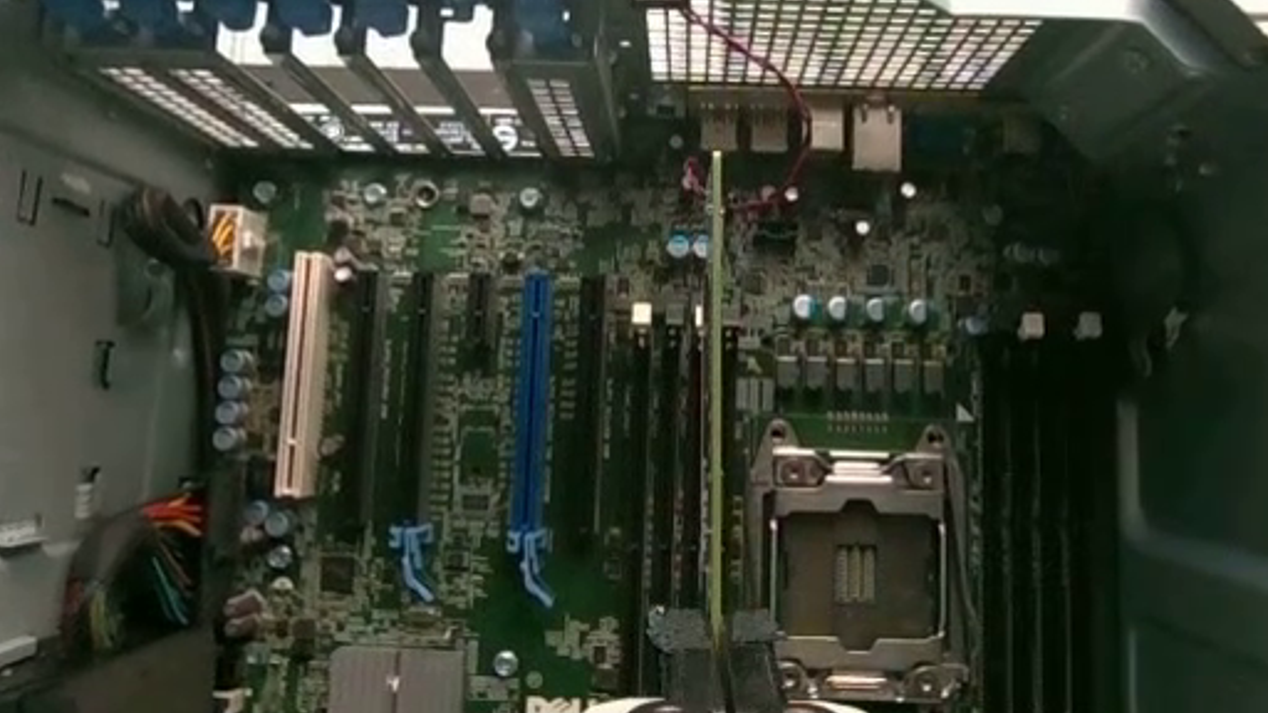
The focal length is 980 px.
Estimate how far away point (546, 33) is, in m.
0.253
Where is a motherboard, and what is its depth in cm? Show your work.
Location: (479, 427)
Opposite edges: (246, 493), (1093, 428)
Size in pixels = sqrt((1093 - 246)^2 + (493 - 428)^2) = 849 px
Actual size ≈ 30.1 cm
Distance from the camera = focal length * actual size / size in pixels = 980 * 30.1 / 849 = 34.7 cm
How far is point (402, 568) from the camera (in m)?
0.342
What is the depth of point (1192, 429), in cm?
29.8
